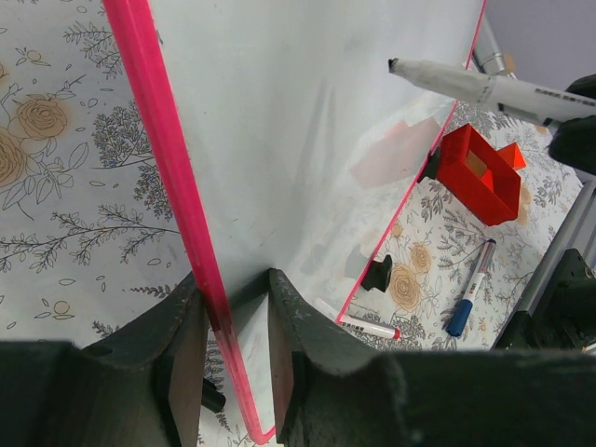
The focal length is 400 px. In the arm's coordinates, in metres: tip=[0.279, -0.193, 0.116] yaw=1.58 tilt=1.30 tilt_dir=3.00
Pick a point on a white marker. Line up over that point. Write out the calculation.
White marker: pixel (378, 330)
Spot straight below the gripper: (236, 278)
Offset right in the picture ~ 0.177 m
Offset up in the picture ~ 0.005 m, ignoring height (the point only appears below the landing spot because of the viewpoint)
Picture right, in the arm's axes = (cos(yaw), sin(yaw)) = (cos(1.58), sin(1.58)) = (-0.009, 1.000)
Picture up, in the arm's axes = (-sin(yaw), cos(yaw)) = (-1.000, -0.009)
Move = offset right * picture right + offset up * picture up = 0.177 * (-0.009, 1.000) + 0.005 * (-1.000, -0.009) = (-0.007, 0.177) m
New position = tip + move = (0.279, -0.193) + (-0.007, 0.177) = (0.272, -0.016) m
Distance to move = sqrt((-0.007)**2 + 0.177**2) = 0.177 m
Lined up before the move (within 0.02 m)? 0.177 >= 0.02, so no
